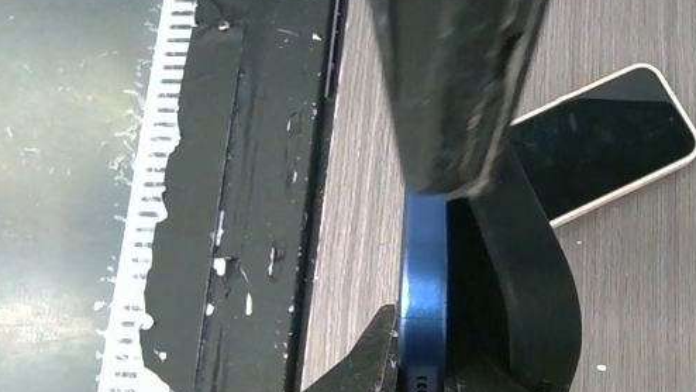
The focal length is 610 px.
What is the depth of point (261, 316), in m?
0.406
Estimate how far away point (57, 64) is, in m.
0.452
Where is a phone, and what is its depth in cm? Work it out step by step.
Pixel: (609, 138)
Edges: (581, 89), (629, 192)
Size in pixels = √((629 − 581)² + (192 − 89)²) = 114 px
Physical size ≈ 7.6 cm
Distance from the camera = focal length × physical size / size in pixels = 610 × 7.6 / 114 = 40.7 cm
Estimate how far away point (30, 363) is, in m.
0.412
